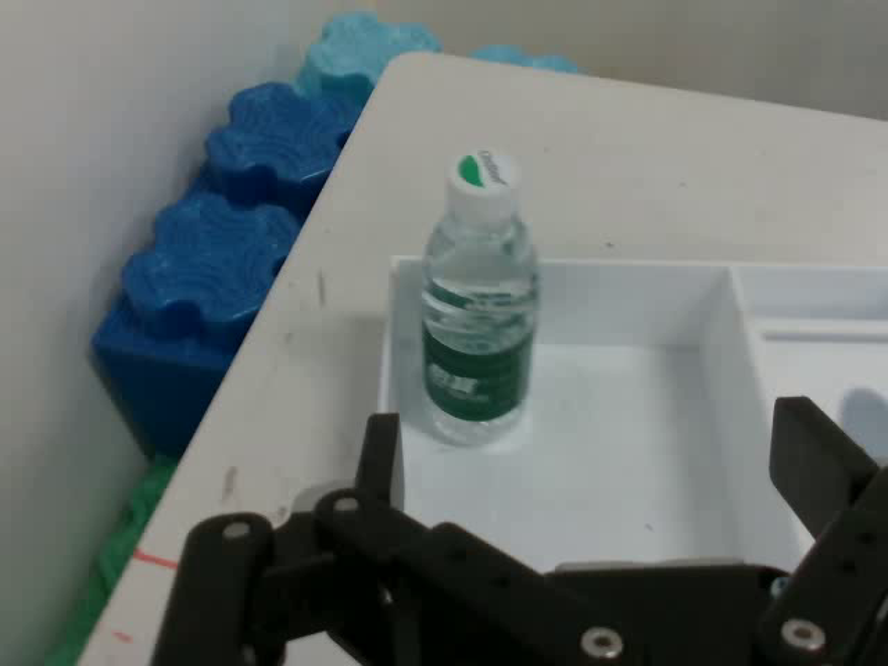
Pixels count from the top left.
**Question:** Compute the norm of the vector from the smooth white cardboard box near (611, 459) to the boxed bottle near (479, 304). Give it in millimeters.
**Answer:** I get 145 mm.

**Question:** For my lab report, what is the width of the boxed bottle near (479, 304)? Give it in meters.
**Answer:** Approximately 0.058 m.

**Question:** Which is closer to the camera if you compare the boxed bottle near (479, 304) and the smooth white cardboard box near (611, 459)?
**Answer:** The boxed bottle is the nearer one.

